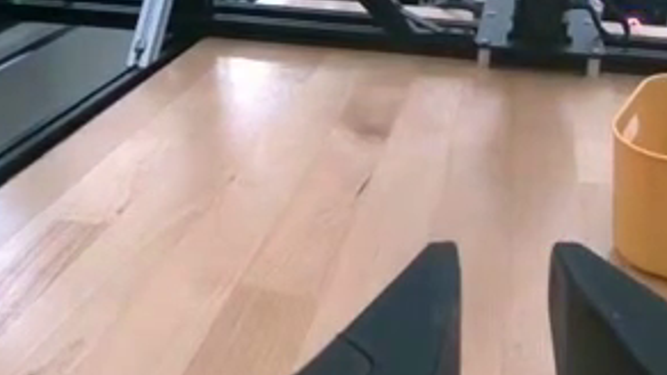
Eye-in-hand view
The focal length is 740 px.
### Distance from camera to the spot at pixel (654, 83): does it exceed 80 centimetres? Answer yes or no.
no

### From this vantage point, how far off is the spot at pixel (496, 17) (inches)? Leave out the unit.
30.0

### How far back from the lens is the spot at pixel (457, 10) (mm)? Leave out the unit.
822

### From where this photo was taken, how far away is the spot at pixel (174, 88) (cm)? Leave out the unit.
68.6

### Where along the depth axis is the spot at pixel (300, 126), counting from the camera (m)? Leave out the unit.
0.605

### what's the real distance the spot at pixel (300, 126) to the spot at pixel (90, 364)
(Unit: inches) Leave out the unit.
11.5

